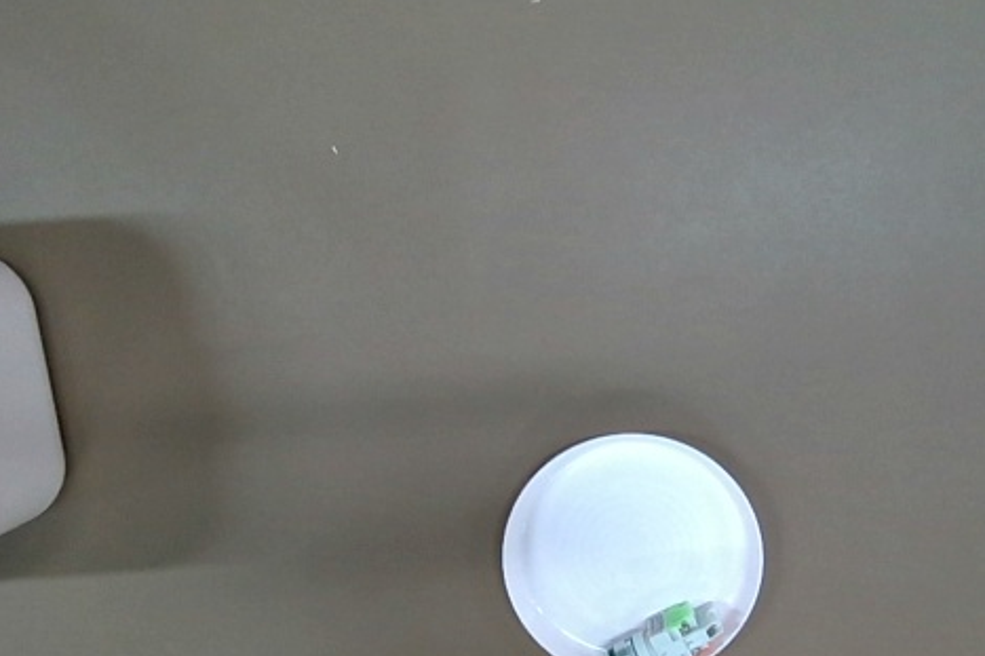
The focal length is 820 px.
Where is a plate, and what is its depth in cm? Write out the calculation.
Location: (631, 526)
Edges: (503, 557), (762, 557)
Span in the image = 762 - 503 = 259 px
Actual span ≈ 18.5 cm
Distance from the camera = focal length · actual span / span in the image = 820 · 18.5 / 259 = 58.6 cm
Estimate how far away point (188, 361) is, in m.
0.582
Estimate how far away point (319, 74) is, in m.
0.545
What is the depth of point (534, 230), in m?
0.559
